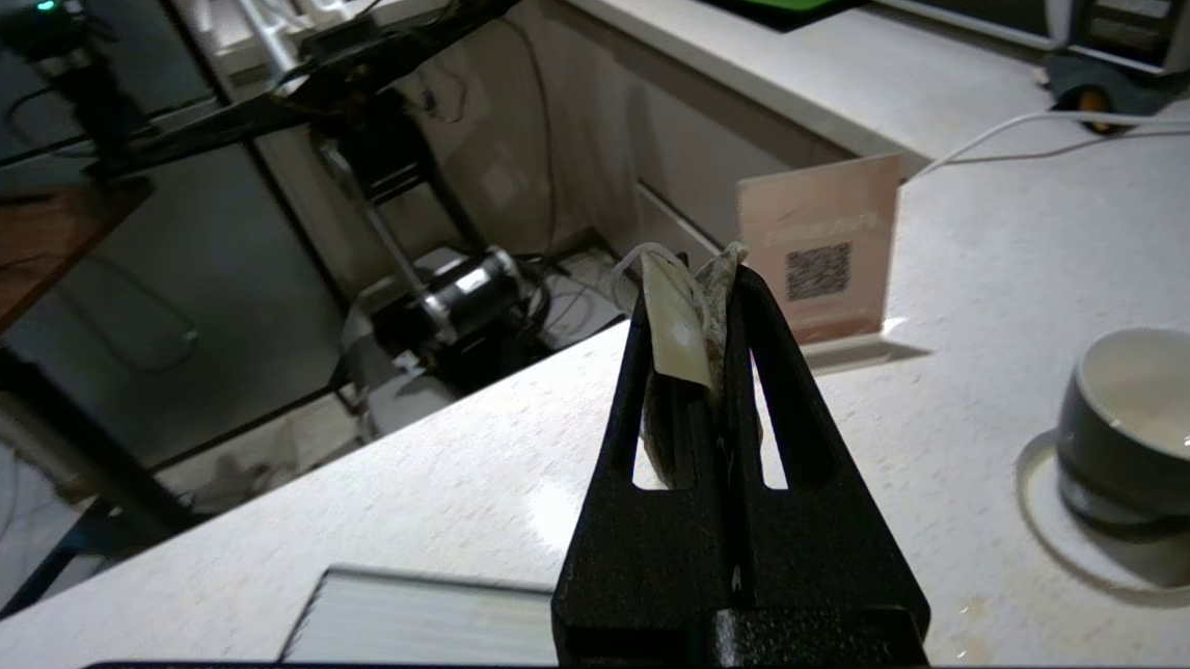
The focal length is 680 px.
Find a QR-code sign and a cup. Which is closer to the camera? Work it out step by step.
QR-code sign: at (816, 266), depth: about 45.0 cm
Cup: at (1177, 413), depth: about 33.2 cm
Depths: 33.2 < 45.0
Closer to the camera: cup
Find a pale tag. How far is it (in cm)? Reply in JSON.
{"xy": [678, 315], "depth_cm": 9.8}
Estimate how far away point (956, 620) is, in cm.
35.1
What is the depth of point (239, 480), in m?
1.606
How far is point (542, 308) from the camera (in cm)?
151.5
